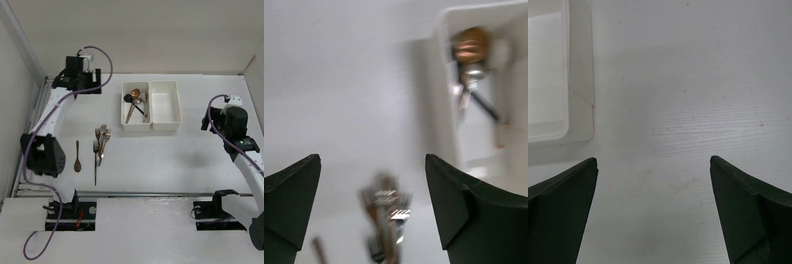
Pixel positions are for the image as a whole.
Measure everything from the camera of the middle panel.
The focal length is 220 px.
Q1. does the gripper need to shift right to line up with the forks located at 386,220
A1. yes

Q2. How far to the side of the end effector does the spoon-filled bin located at 488,82 lie, in cm? No need to be exact. Reply in plain English.
A2. It's 19 cm right.

